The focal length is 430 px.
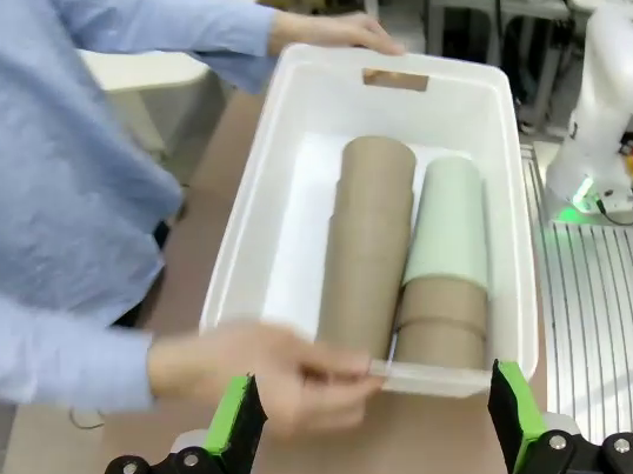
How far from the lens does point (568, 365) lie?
0.63 metres

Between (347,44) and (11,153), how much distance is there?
0.40 m

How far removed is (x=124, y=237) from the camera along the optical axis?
0.58 meters

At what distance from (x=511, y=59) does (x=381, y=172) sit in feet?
7.87

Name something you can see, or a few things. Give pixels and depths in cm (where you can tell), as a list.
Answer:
- basket (515, 198)
- green cup (454, 222): 37.9 cm

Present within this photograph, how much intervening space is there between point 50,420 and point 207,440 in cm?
73.3

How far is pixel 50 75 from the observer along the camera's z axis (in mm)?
410

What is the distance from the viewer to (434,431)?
1.565 feet

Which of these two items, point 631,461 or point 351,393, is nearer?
point 631,461

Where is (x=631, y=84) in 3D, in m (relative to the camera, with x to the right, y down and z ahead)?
(0.503, -0.253, 0.522)

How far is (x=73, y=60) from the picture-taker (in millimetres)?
457

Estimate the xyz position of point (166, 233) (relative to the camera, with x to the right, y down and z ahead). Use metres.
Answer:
(-0.268, -0.007, 0.731)

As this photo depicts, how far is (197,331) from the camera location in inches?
23.58

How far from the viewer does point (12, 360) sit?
27.7cm

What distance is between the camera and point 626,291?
2.254 feet

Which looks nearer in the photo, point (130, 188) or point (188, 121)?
point (130, 188)

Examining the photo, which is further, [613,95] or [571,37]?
[571,37]

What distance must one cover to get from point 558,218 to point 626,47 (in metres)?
0.40
